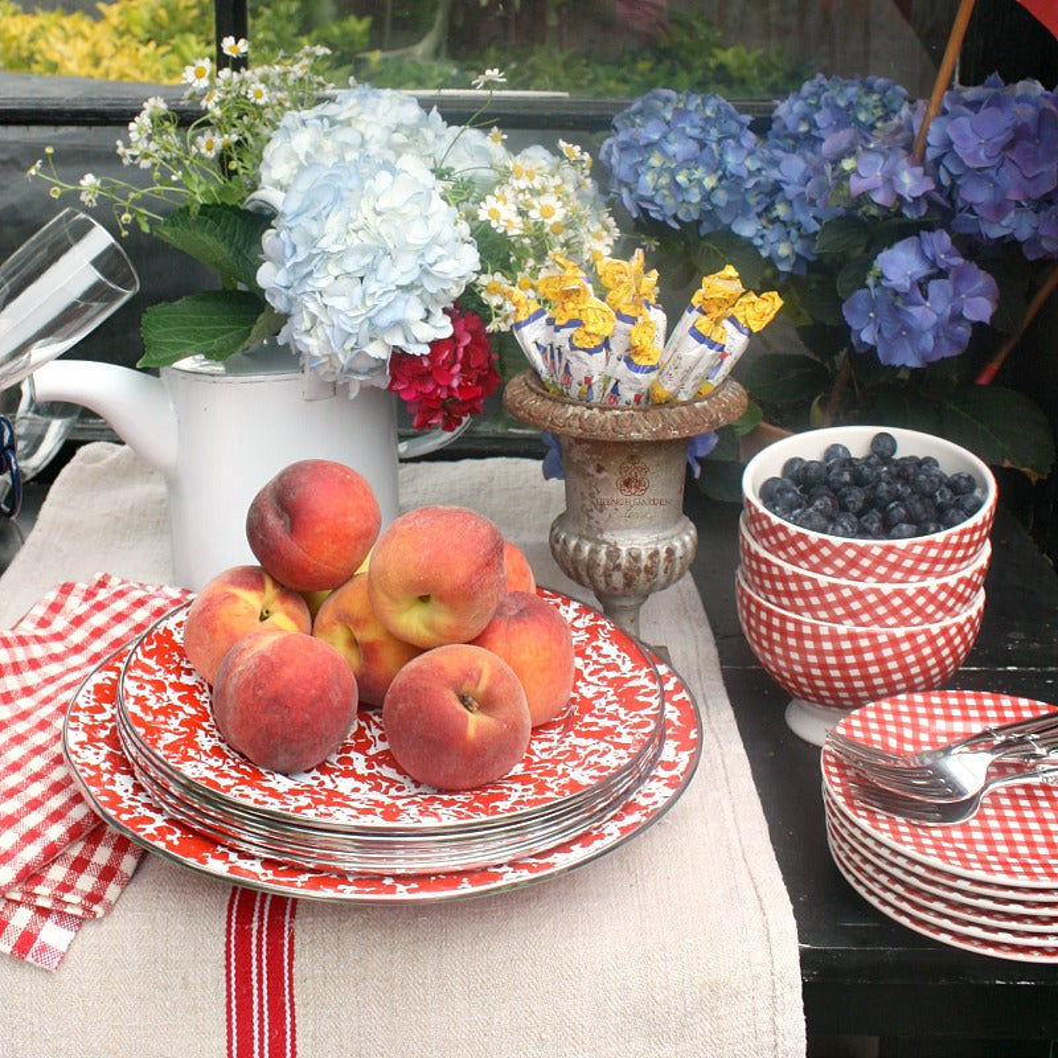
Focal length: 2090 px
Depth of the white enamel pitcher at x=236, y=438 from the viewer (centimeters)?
134.0cm
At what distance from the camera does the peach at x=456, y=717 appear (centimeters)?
105.7cm
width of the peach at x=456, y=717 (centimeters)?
7.5cm
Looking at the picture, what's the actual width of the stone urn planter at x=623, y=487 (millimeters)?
143mm
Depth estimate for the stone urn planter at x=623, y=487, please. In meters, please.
1.283m
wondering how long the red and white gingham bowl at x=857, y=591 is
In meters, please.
0.131m
